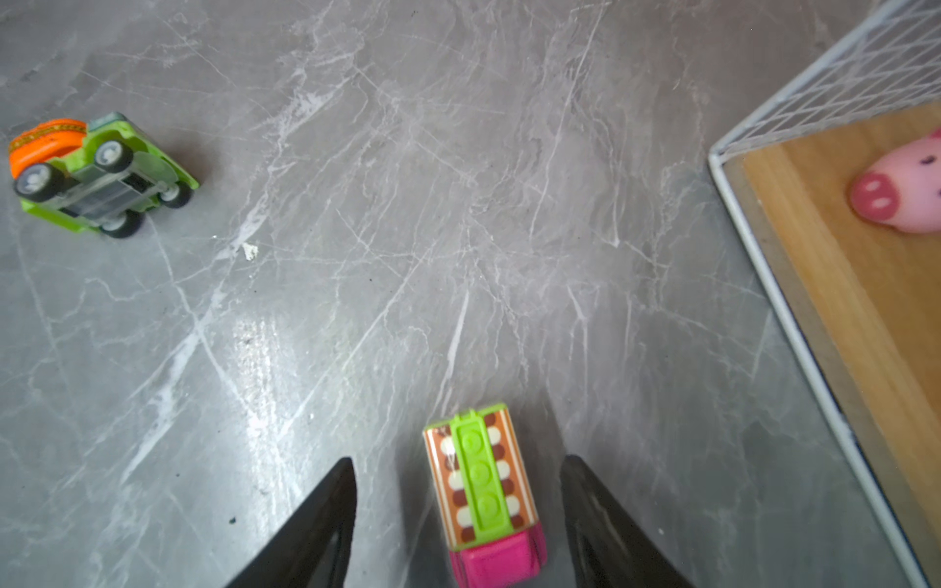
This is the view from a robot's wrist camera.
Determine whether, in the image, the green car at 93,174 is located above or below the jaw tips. Above
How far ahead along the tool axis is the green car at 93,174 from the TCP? About 6.1 centimetres
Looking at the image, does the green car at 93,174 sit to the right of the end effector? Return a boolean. False
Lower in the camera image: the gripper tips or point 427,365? The gripper tips
